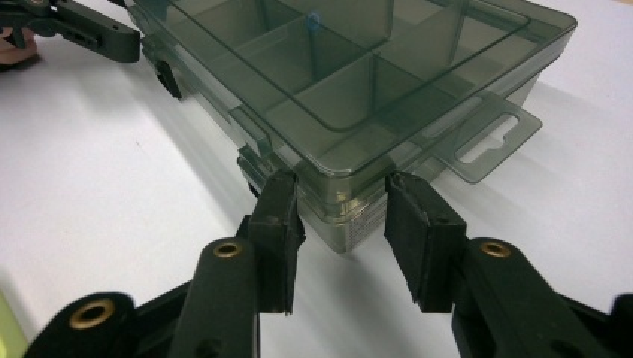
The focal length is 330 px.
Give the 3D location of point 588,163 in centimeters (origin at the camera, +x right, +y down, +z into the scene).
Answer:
(12.4, -0.7, 14.6)

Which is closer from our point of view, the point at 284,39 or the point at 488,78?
the point at 488,78

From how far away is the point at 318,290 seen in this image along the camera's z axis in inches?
4.90

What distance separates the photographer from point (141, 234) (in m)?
0.147

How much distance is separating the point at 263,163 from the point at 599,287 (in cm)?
12.6

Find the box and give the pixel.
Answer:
[359, 73]

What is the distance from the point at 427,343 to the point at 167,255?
0.356ft

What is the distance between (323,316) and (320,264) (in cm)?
2.0

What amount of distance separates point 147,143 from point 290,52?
95 millimetres

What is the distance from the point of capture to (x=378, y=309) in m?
0.118

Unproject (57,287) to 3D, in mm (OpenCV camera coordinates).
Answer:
(-109, 46, 136)

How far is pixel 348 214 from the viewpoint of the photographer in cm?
8.9

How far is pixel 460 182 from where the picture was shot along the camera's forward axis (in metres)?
0.146

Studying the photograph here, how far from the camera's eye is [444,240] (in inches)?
2.76

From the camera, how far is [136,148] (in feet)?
0.595

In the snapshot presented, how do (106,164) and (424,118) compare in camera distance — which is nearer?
(424,118)

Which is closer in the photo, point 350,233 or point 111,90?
point 350,233

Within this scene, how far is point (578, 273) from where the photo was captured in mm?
118
